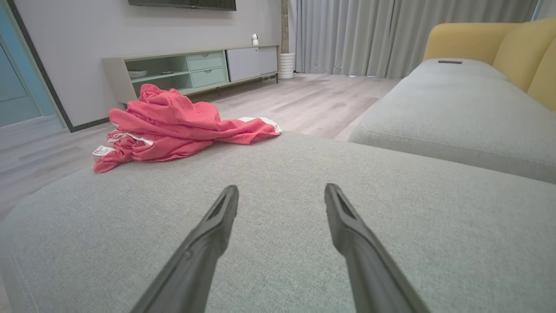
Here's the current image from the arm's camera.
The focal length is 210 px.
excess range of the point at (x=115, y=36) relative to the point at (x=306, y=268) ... 156.5 centimeters
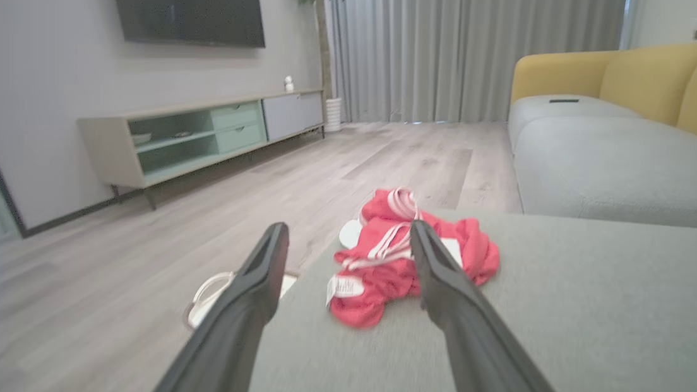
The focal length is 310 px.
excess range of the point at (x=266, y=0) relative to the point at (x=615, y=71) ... 71.6 centimeters
